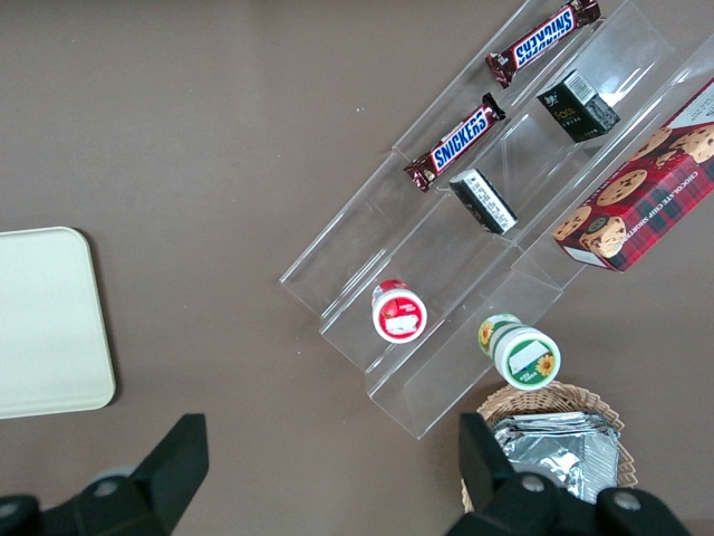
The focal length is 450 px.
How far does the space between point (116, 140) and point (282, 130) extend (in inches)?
8.29

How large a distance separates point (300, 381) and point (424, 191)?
0.31 meters

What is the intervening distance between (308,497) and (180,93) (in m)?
0.58

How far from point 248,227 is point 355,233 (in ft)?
0.47

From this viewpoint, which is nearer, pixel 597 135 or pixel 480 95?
pixel 597 135

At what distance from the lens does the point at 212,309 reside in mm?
604

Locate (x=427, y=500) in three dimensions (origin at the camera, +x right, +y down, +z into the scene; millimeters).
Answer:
(94, 347, 653)

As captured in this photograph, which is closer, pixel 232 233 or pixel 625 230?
pixel 625 230

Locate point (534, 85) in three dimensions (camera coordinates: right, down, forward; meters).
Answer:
(0.202, -0.212, 0.527)

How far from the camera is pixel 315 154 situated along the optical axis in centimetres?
57.7

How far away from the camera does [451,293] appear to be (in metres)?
0.60

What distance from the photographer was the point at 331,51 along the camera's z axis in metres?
0.56

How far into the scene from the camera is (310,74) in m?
0.56

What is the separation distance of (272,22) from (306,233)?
0.26 m

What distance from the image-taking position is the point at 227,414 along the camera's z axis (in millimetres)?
626

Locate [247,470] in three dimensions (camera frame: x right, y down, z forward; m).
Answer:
(-0.167, 0.296, 0.638)

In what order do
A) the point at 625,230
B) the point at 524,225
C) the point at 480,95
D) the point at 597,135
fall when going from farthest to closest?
the point at 480,95 > the point at 524,225 > the point at 597,135 > the point at 625,230

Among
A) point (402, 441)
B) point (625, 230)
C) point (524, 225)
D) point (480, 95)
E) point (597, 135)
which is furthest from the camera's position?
point (402, 441)

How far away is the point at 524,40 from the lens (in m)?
0.49

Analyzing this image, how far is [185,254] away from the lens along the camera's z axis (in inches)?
23.27

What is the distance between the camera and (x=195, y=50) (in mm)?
553

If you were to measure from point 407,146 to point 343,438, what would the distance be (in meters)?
0.42

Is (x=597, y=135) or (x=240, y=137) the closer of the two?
(x=597, y=135)
